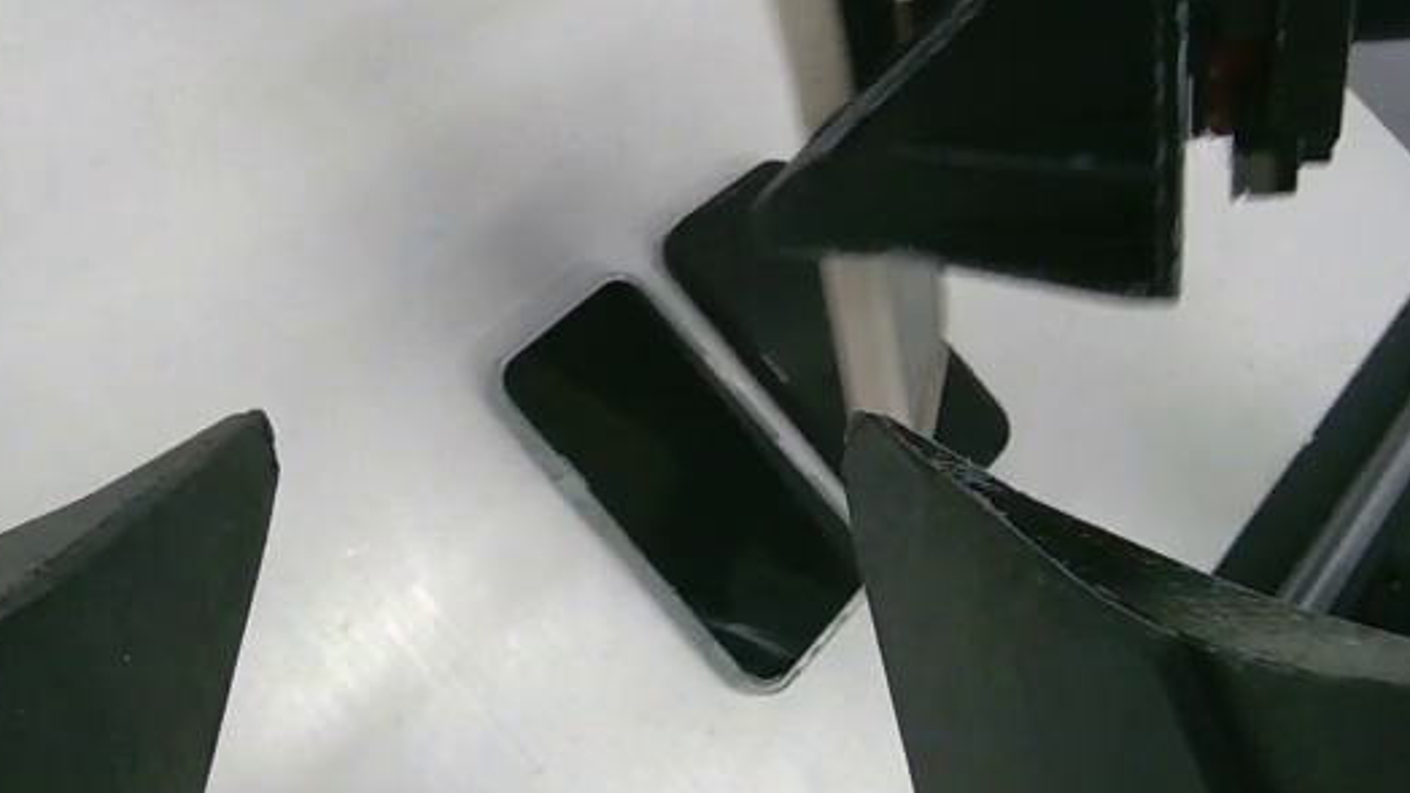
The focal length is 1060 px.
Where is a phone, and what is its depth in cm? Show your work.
Pixel: (675, 459)
Endpoints: (554, 324), (825, 632)
Size in the image = sqrt((825 - 554)**2 + (632 - 324)**2) = 410 px
Real size ~ 14.5 cm
Distance from the camera = focal length * real size / size in the image = 1060 * 14.5 / 410 = 37.5 cm
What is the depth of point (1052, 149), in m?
0.181
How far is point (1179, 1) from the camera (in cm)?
15.2
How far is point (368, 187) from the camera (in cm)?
39.3
